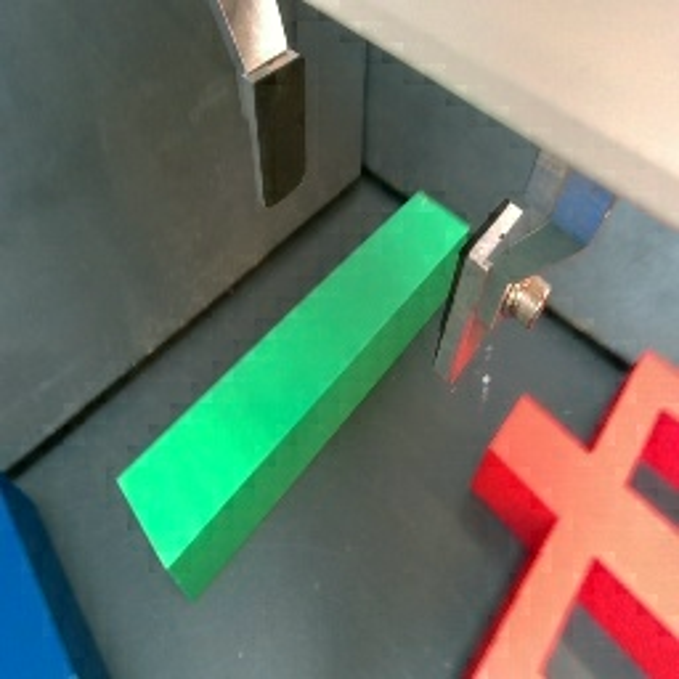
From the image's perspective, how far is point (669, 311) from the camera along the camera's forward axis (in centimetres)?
22.2

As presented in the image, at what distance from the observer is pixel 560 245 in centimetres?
9.4

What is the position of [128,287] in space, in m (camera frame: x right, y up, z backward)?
(-0.109, 0.022, -0.221)

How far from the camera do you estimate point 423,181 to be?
11.48 inches

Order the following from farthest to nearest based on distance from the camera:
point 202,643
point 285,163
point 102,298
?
point 102,298 → point 202,643 → point 285,163

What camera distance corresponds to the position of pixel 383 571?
7.17 inches

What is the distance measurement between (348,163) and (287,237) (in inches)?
2.45

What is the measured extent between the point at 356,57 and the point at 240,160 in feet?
0.34

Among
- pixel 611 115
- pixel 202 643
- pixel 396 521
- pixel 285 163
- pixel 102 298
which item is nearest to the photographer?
pixel 611 115

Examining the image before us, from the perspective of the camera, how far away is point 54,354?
0.666ft

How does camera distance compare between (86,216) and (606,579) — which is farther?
(86,216)

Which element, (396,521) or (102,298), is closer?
(396,521)

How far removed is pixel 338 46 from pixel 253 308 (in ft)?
0.47

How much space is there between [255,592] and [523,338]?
182 mm

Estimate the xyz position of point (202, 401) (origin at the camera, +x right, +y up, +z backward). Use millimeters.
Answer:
(-56, -19, -180)

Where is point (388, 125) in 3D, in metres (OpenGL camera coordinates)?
(0.042, 0.119, -0.304)

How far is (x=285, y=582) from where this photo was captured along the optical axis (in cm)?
18.0

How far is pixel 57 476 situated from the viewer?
0.20 metres

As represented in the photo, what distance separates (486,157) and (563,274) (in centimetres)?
7.4

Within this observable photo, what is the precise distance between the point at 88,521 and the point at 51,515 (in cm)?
1.8

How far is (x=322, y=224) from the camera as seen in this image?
0.965ft

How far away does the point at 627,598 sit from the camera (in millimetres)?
155

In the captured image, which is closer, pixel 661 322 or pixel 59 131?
pixel 59 131
